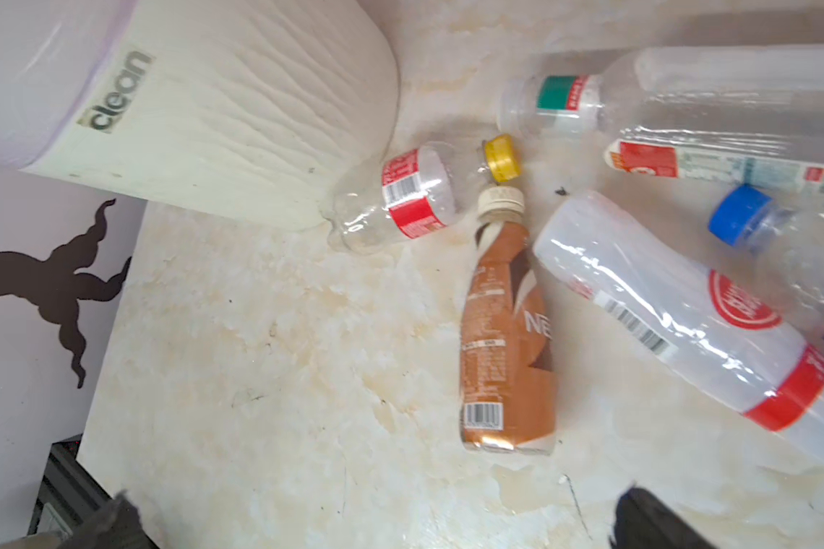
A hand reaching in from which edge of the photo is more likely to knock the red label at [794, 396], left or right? right
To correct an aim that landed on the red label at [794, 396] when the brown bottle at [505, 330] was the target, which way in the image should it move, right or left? left
